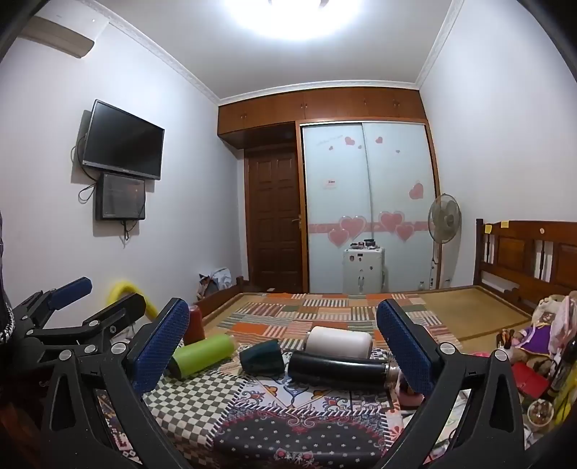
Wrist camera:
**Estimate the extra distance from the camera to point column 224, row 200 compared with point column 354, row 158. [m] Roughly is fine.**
Around 0.6 metres

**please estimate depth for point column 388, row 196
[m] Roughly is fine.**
Around 2.1 metres

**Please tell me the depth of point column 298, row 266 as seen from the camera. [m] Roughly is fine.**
Around 3.0 metres

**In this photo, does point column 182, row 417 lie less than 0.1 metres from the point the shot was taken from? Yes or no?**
No

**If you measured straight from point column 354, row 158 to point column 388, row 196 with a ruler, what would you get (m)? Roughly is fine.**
Around 0.5 metres

